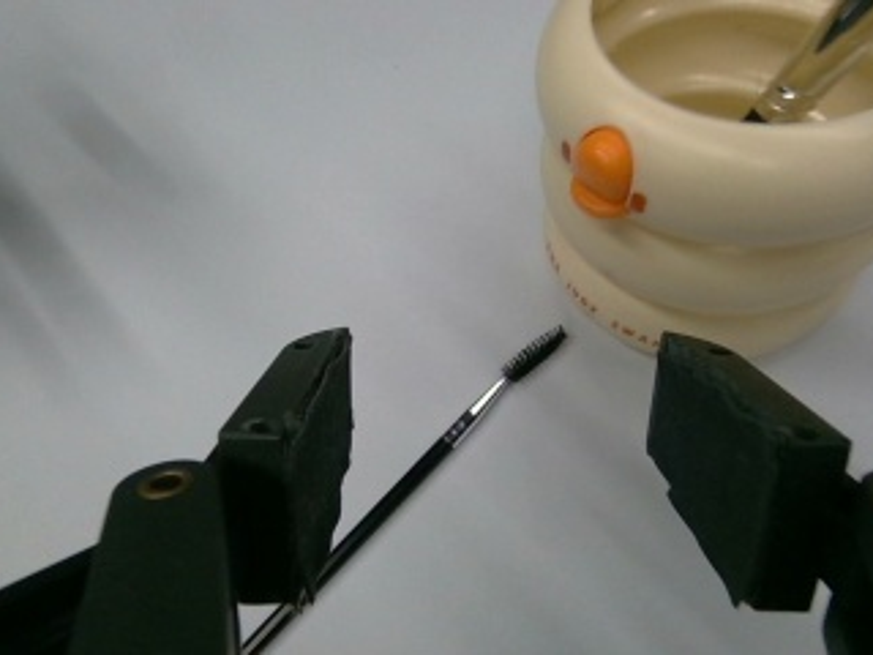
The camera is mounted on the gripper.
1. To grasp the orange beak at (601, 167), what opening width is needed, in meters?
0.013 meters
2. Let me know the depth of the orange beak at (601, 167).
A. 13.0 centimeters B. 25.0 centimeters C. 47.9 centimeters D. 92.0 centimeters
A. 13.0 centimeters
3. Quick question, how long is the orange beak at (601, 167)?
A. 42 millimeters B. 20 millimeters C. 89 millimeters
B. 20 millimeters
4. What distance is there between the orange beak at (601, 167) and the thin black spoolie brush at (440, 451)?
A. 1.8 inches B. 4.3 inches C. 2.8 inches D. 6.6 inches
B. 4.3 inches
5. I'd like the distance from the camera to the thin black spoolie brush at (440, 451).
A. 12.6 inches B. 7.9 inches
B. 7.9 inches
